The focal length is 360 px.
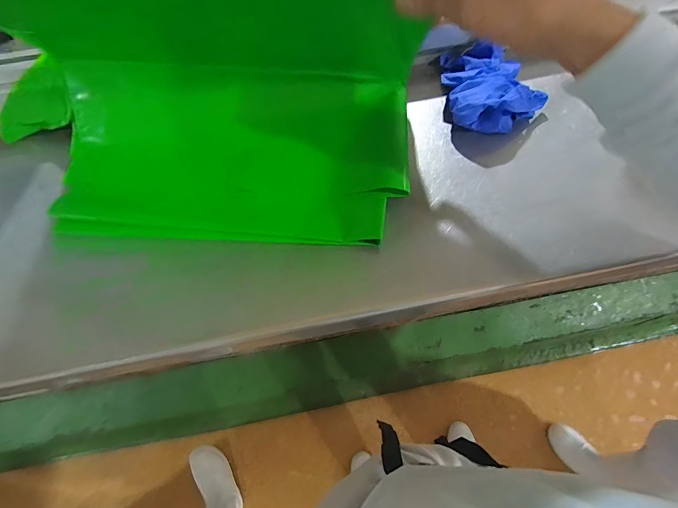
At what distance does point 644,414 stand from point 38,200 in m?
1.677

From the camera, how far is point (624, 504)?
201 millimetres

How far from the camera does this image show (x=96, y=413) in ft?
3.831

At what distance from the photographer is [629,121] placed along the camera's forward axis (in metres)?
0.238

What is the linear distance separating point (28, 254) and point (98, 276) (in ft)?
0.220

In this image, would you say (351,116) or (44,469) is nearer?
(351,116)

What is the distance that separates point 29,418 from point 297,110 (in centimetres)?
135.7

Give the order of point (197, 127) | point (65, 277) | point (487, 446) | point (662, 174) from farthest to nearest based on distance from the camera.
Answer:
point (487, 446) > point (197, 127) > point (65, 277) > point (662, 174)

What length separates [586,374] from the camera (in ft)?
4.232

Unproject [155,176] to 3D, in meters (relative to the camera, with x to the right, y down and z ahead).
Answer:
(-0.187, -0.079, 0.368)

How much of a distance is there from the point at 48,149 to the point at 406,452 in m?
0.539

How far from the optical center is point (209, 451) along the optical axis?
3.721 feet

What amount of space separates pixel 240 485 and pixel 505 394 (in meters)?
0.968

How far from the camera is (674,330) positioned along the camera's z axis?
133.9 cm

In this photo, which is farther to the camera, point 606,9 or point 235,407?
point 235,407

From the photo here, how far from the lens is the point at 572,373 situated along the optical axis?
4.269 ft

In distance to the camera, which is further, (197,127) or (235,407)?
(235,407)

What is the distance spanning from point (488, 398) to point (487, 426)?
3.89 inches

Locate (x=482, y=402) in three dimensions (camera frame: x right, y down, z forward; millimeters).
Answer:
(510, 528, 1281)

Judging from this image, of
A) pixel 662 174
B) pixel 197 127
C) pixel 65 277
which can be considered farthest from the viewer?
pixel 197 127

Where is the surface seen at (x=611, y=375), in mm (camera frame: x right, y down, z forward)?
(976, 435, 1294)

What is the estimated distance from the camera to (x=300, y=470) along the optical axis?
121.2 cm

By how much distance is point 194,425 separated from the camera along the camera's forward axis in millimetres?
1295
